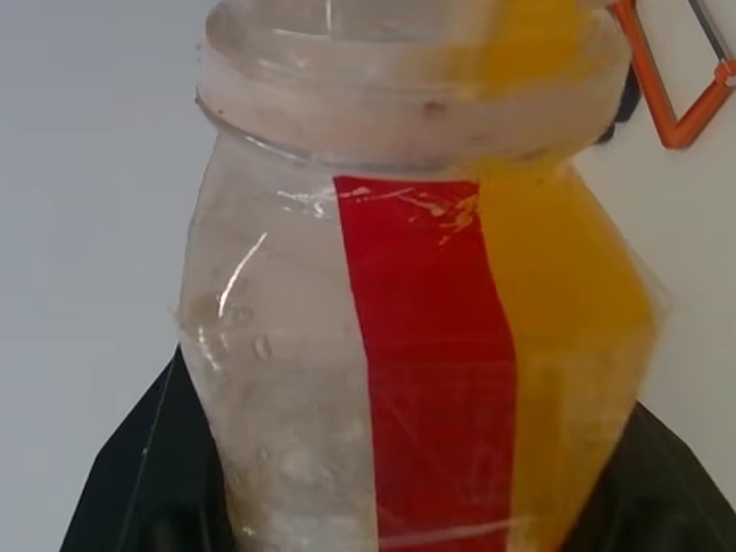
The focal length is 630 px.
I'd like the distance from the camera to the surface at (302, 540).
Options: 14.3 cm | 6.8 cm
6.8 cm
How far off is the surface at (245, 468) from whoever took this picture?
Options: 11.4 cm | 6.6 cm
6.6 cm
What is the distance between the camera and the surface at (207, 377)?
Options: 4.5 cm | 6.5 cm
6.5 cm
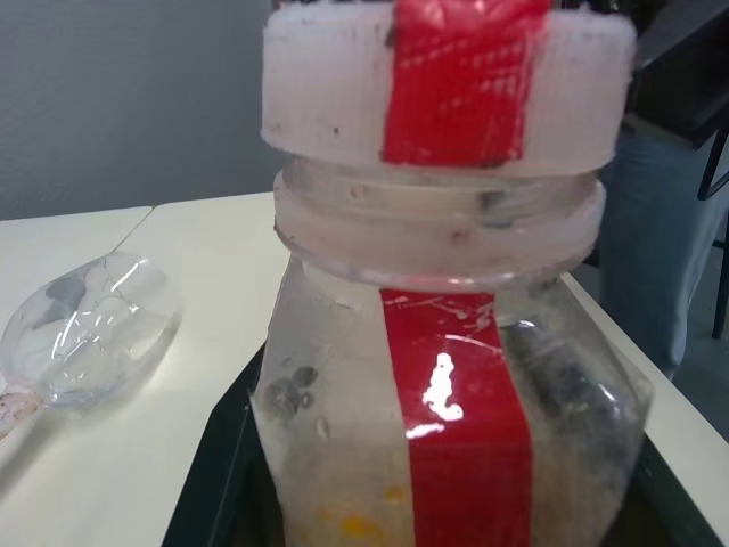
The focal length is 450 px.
I'd like the distance from the camera to the surface at (173, 336).
Options: 129.4 cm | 30.2 cm | 267.9 cm | 62.5 cm
30.2 cm
How far off is the surface at (244, 425) from whoever took this picture?
Options: 6.3 cm | 9.1 cm | 4.4 cm
6.3 cm
What is the distance between the camera and the surface at (65, 380)?
Options: 26.9 cm | 58.1 cm | 39.5 cm
26.9 cm
